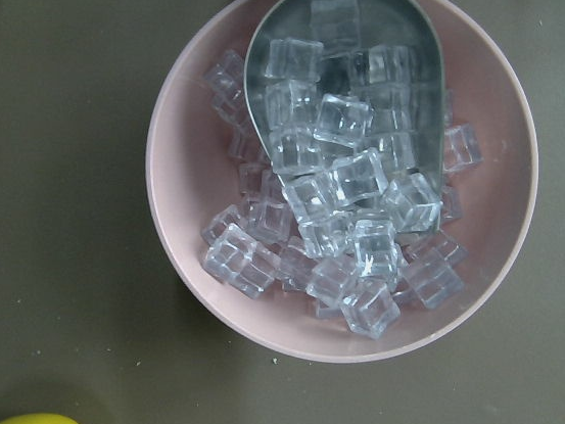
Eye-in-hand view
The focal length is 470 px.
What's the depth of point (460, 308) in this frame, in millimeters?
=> 248
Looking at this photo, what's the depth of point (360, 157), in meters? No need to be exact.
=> 0.25
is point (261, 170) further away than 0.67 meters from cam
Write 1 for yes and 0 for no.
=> 0
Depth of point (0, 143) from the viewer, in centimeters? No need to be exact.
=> 34
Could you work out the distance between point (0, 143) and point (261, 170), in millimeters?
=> 196
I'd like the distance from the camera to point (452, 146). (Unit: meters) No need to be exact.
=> 0.29
